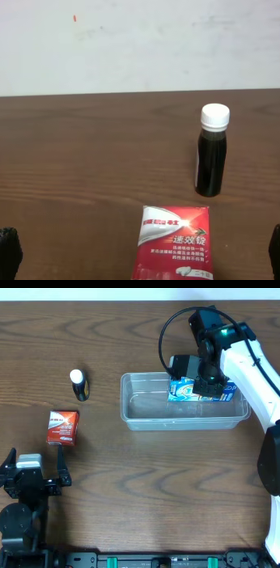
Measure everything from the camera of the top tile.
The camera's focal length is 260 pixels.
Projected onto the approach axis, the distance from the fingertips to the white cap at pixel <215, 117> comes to nineteen centimetres.
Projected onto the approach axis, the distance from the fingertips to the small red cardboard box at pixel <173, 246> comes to eight centimetres.
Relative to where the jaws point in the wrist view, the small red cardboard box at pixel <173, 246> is nine centimetres down.
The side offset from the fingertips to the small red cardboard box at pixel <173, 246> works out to three centimetres right.
